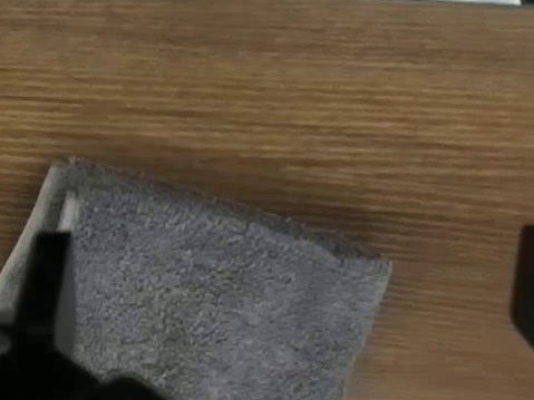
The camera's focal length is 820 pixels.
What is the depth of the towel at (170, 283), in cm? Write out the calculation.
Real size ≈ 17.6 cm
Opposite edges: (29, 216), (353, 370)
Apparent size = √((353 - 29)² + (370 - 216)²) = 359 px
Depth = focal length · real size / apparent size = 820 · 17.6 / 359 = 40.2 cm
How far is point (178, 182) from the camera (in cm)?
40.5
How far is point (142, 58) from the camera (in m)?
0.394
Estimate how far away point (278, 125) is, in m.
0.400
